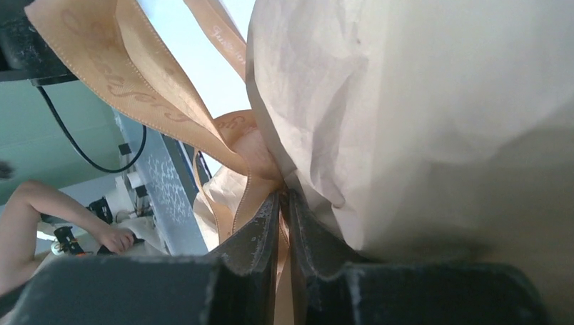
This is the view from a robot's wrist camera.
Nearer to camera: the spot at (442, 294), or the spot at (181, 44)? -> the spot at (442, 294)
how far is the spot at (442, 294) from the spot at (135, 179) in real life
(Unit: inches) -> 37.1 inches
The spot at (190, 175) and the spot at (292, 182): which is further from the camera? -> the spot at (190, 175)
